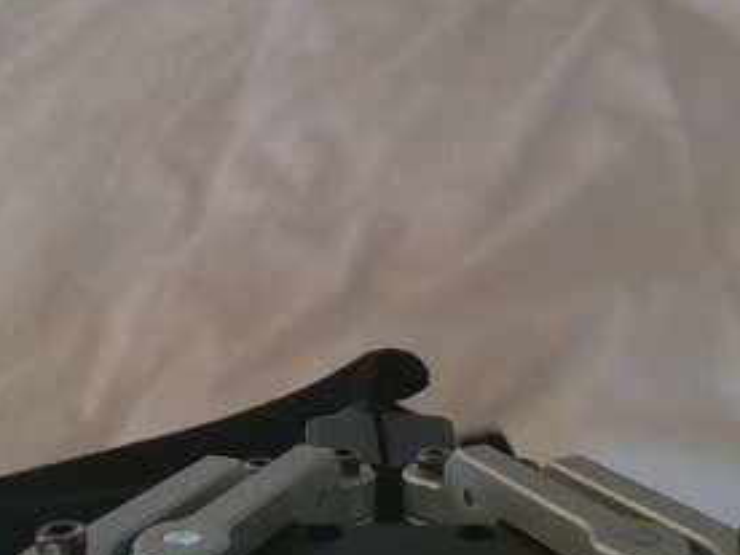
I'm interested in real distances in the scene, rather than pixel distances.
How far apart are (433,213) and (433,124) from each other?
85 mm

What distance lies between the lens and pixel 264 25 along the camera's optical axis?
2.501 ft

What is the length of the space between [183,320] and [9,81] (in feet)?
1.582

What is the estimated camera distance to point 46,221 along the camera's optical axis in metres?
0.603

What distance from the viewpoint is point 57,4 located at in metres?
1.054

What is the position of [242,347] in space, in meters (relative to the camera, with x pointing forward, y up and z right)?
(0.435, -0.028, -0.053)

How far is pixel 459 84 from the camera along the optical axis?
22.67 inches

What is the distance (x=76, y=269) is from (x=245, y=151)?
118 mm

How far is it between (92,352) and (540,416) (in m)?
0.234

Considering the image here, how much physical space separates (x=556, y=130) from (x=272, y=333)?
0.175 meters

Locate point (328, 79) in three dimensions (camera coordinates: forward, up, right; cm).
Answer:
(63.8, 12.2, -2.6)

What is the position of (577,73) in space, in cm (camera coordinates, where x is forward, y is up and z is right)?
(54.4, 10.6, 10.8)

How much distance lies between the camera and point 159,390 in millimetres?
434

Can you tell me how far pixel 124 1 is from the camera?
0.973m

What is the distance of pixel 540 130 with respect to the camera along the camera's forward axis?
51.1 centimetres

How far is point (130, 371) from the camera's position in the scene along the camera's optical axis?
1.495ft

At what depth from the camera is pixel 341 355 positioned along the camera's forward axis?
0.401 meters

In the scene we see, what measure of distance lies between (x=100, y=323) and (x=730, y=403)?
0.300 meters
